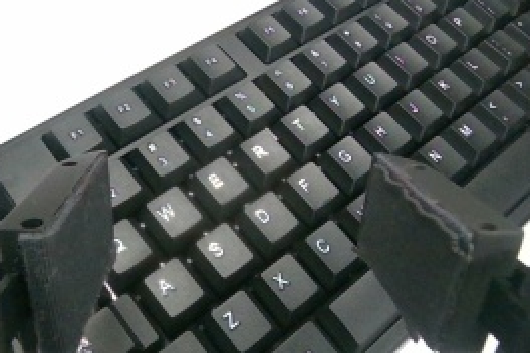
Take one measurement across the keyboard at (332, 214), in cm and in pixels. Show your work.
Real span ≈ 13.0 cm
Opposite edges: (233, 27), (399, 341)
Apparent span = √((399 − 233)² + (341 − 27)²) = 355 px
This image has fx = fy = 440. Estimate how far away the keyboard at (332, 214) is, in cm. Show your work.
Distance = focal length × real span ÷ apparent span = 440 × 13.0 ÷ 355 = 16.1 cm
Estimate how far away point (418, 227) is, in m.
0.084
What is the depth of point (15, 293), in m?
0.074
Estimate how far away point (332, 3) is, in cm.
18.1
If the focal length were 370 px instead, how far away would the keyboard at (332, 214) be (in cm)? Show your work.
Distance = focal length × real span ÷ apparent span = 370 × 13.0 ÷ 355 = 13.5 cm
